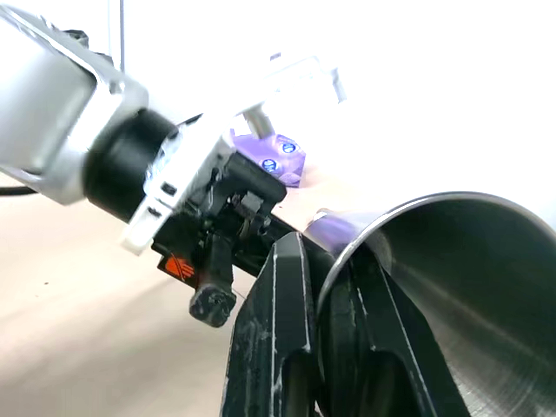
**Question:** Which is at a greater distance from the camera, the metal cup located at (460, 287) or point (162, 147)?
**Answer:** Looks like point (162, 147).

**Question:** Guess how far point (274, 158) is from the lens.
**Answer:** Around 531 millimeters.

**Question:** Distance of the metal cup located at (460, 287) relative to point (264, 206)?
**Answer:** Straight line: 87 millimeters.

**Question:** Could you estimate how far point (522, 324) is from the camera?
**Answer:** I'd say 94 millimeters.

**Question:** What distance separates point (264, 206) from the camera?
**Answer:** 160 millimeters from the camera.

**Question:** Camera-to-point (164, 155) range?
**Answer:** It's 139 millimeters away.

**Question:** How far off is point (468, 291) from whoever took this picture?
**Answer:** It's about 106 millimeters away.

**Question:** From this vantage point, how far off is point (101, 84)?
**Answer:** The camera is 125 millimeters from point (101, 84).

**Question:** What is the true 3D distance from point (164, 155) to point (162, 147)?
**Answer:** approx 7 millimeters

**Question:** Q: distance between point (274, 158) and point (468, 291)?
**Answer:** About 442 millimeters.

